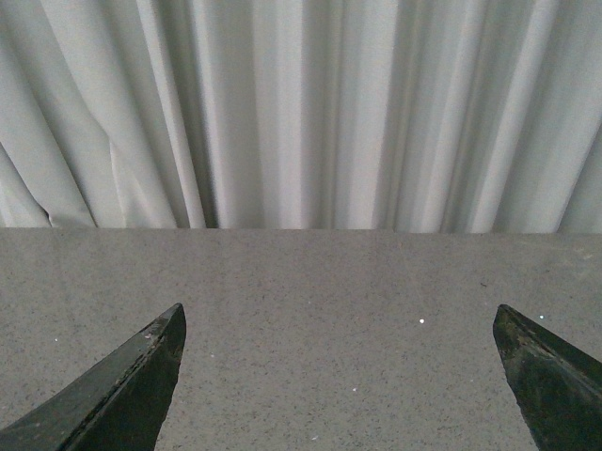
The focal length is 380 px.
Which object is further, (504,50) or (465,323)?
(504,50)

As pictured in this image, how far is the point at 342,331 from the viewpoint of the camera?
18.77 inches

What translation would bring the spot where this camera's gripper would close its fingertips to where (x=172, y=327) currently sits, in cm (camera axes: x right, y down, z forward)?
(-3.8, 0.0, -1.2)

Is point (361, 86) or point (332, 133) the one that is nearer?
point (361, 86)

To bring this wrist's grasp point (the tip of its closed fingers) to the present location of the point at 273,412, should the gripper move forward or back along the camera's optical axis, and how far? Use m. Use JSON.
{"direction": "forward", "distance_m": 0.279}

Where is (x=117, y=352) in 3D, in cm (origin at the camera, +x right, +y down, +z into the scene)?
(-3.8, 2.5, 7.7)

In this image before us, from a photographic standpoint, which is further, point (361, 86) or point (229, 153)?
point (229, 153)

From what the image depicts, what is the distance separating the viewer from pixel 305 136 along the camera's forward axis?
0.622 meters

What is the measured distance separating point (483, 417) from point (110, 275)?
534mm

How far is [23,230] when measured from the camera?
692mm

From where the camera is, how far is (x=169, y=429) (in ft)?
1.192

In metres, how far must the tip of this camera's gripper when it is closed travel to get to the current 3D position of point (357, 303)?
0.435

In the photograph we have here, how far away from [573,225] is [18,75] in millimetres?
987

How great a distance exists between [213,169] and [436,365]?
0.470m

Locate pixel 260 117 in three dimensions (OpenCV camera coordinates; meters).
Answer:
(-0.072, -0.194, 0.646)

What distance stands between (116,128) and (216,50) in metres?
0.202

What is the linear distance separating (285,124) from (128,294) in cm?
36.0

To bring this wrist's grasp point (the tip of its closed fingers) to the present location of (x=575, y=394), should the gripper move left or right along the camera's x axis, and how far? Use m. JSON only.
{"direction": "right", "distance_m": 0.046}

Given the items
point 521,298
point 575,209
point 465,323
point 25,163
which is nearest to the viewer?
point 465,323

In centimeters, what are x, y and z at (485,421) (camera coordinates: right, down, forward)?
(18.4, 19.1, 37.0)

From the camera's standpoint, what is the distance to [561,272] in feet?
1.915

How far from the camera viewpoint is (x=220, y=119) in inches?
23.91

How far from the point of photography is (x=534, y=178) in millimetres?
663

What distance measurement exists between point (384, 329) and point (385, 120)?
32.7 cm

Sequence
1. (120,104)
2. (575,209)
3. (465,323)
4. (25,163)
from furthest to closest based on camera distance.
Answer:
(575,209) → (25,163) → (120,104) → (465,323)

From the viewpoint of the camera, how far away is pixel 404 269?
0.591 m

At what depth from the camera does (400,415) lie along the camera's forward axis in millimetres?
376
